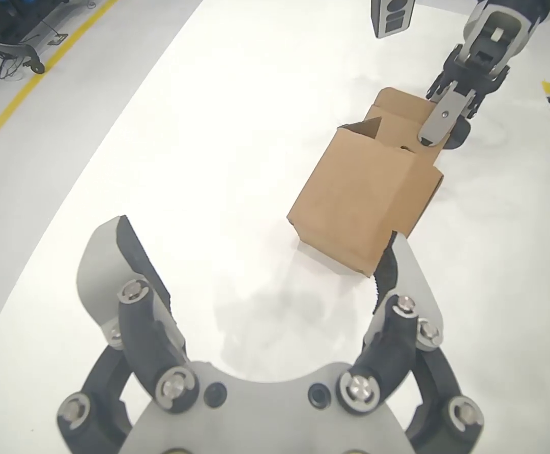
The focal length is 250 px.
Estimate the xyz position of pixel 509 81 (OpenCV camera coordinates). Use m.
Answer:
(0.356, -0.221, 0.341)

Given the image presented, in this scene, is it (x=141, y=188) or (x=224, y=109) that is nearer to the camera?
(x=141, y=188)

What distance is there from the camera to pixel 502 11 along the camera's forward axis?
6.78 inches

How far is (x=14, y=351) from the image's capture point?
0.207 meters

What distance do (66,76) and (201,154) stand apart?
1.714 m

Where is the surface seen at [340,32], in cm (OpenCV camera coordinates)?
(10.7, -31.8, 38.2)

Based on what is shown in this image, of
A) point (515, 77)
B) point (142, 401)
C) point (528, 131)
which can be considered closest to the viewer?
point (142, 401)

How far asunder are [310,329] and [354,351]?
0.042m

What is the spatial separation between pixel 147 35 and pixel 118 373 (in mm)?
1958

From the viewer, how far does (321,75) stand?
34.3 cm

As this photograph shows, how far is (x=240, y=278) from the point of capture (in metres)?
0.235

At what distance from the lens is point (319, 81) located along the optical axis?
33.8cm

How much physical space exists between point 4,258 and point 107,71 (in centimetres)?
110.4

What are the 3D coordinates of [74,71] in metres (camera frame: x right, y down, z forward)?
(-1.184, -0.922, 1.320)

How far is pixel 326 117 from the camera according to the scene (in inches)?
12.29

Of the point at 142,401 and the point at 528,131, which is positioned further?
the point at 528,131

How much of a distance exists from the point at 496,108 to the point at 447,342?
0.326m

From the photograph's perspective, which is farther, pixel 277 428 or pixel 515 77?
pixel 515 77

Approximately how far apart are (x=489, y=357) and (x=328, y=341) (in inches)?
5.68

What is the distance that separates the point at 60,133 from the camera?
3.707 feet

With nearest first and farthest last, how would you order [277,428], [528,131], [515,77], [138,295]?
[277,428]
[138,295]
[528,131]
[515,77]

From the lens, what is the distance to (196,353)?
20.9 cm

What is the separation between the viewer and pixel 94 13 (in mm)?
1580
